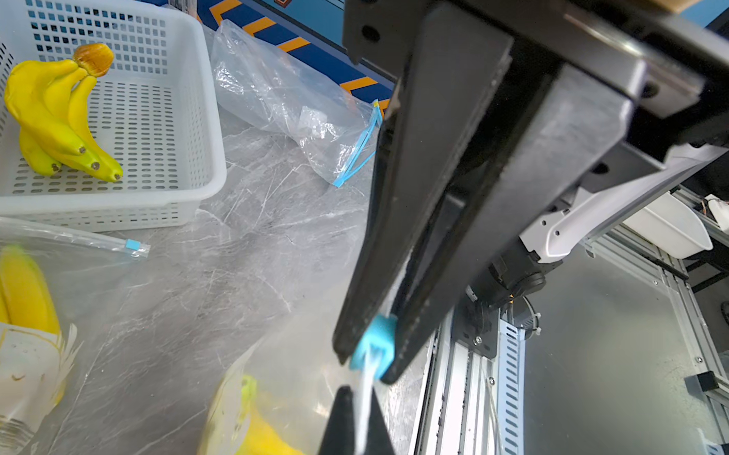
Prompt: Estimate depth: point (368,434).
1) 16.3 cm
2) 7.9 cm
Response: 2

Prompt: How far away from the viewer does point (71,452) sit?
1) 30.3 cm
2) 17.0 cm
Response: 1

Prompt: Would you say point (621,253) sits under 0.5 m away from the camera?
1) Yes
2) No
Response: 2

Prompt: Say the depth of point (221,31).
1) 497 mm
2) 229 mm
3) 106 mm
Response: 1

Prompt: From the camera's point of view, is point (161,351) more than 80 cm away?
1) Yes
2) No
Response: 2

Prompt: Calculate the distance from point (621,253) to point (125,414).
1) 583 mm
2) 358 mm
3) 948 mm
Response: 3

